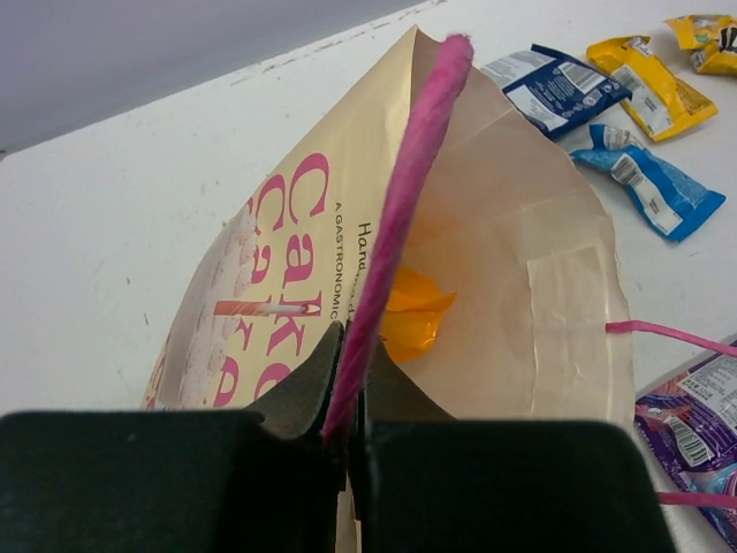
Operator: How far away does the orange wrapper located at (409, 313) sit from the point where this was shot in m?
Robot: Approximately 0.27 metres.
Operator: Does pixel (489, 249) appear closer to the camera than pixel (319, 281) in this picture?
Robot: No
